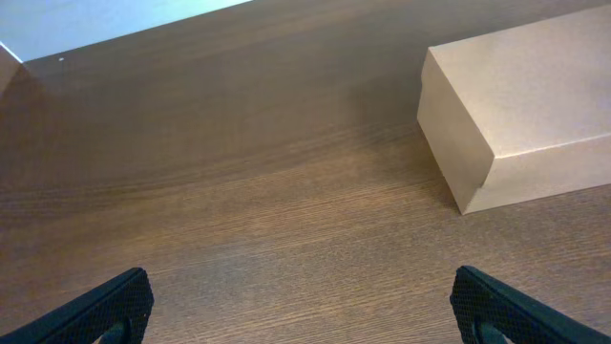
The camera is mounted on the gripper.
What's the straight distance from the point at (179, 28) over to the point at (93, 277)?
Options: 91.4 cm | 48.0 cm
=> 48.0 cm
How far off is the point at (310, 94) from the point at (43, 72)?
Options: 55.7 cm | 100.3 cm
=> 55.7 cm
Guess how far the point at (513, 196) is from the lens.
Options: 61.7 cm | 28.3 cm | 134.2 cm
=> 28.3 cm
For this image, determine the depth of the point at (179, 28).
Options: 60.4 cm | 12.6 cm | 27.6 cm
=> 60.4 cm
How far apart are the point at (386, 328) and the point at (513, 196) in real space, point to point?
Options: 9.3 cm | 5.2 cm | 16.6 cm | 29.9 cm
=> 16.6 cm
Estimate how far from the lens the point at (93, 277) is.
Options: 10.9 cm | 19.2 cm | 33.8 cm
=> 33.8 cm
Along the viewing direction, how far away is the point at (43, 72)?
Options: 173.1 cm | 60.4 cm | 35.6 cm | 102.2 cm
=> 60.4 cm
